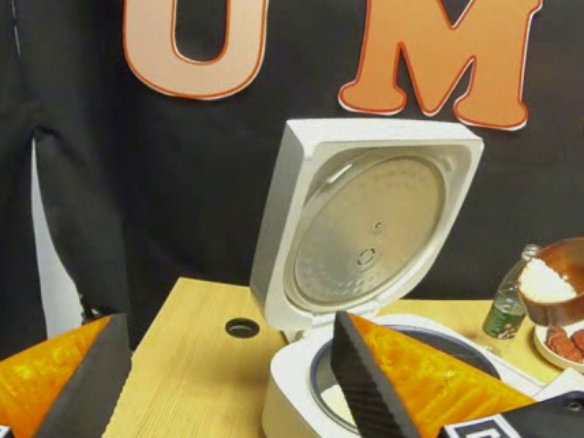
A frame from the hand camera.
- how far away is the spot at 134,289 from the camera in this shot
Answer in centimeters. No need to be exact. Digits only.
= 114
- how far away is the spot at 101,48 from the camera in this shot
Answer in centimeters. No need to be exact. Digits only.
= 80
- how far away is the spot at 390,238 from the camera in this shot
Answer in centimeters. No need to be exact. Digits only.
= 45
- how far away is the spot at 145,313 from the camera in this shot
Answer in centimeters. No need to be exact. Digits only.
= 117
